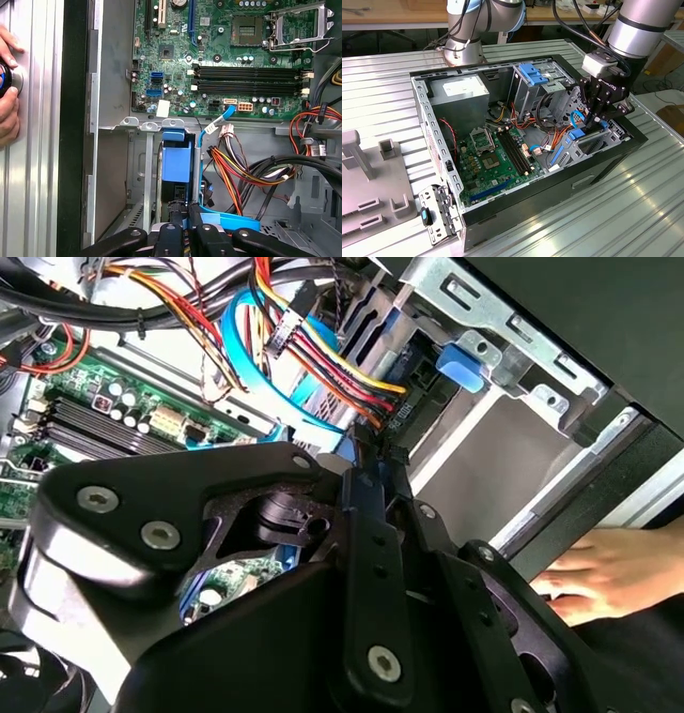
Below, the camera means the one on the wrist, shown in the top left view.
**Question:** How far back from the lens is the motherboard seen at (x=224, y=59), in centimeters?
**Answer:** 29.6 cm or so.

**Question:** which of pixel (x=275, y=139) and pixel (x=327, y=174) does the camera see from farther away
**Answer:** Pixel (x=275, y=139) is further.

**Question:** At what distance from the camera does pixel (x=228, y=9) appear, in centimeters?
**Answer:** Somewhere near 29.4 cm.

**Question:** For this image, determine the depth of pixel (x=120, y=162). Measure in centimeters.
**Answer:** It's about 29.3 cm away.

**Question:** How far is pixel (x=217, y=210) from me, looking through this camera, in centimeters?
**Answer:** Somewhere near 31.5 cm.

**Question:** What is the distance between the motherboard seen at (x=224, y=59) and pixel (x=120, y=162), measured point to point, in centimeters?
**Answer:** It comes to 20.4 cm.

**Question:** distance from camera to pixel (x=271, y=74), in centimeters?
**Answer:** Depth: 28.4 cm.

**Question:** What depth does the camera see pixel (x=35, y=97) at, in centimeters?
**Answer:** Approximately 34.9 cm.

